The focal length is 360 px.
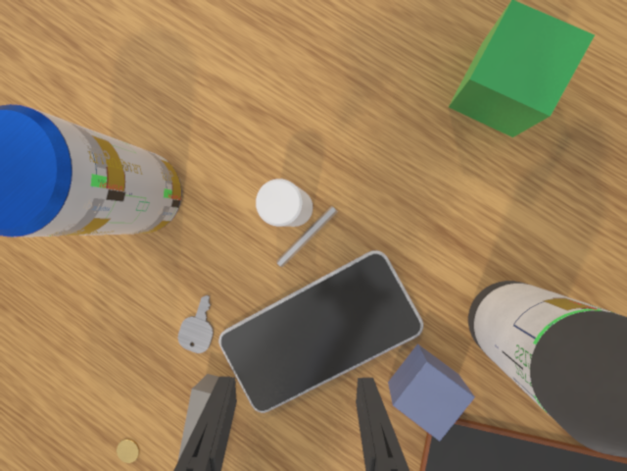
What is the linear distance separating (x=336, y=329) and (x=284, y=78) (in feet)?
0.65

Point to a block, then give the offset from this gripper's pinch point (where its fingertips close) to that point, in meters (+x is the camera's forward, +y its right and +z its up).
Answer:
(520, 70), offset (0.095, 0.128, 0.148)

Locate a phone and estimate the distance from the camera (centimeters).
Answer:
(320, 332), 27.6 centimeters

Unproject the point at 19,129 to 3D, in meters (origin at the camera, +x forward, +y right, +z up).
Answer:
(0.176, -0.142, 0.051)

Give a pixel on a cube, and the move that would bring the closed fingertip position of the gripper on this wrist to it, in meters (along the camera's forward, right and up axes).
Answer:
(429, 392), offset (0.119, 0.082, -0.053)

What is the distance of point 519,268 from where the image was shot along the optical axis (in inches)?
10.50

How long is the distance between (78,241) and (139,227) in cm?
8.7

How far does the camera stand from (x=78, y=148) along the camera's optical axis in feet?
0.61

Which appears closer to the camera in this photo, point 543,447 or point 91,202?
point 91,202

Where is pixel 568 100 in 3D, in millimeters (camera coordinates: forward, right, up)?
(260, 182, 96)

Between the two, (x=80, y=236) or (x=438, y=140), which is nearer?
(x=438, y=140)

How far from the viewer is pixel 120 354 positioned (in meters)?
0.30

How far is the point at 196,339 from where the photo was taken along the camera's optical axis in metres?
0.29

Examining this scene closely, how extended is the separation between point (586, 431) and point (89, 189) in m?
0.26

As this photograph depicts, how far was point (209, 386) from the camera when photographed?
0.909ft

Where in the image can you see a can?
[78, 180]

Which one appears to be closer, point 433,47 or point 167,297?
point 433,47

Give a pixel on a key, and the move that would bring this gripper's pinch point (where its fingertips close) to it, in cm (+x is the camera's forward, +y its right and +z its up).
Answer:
[197,329], offset (17.2, -8.8, -2.4)

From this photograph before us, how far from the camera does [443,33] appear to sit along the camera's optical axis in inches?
10.60

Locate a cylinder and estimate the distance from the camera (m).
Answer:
(283, 204), 0.226 m

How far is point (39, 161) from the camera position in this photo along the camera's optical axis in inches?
6.90

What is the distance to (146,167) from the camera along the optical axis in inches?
9.70

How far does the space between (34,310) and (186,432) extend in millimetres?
172
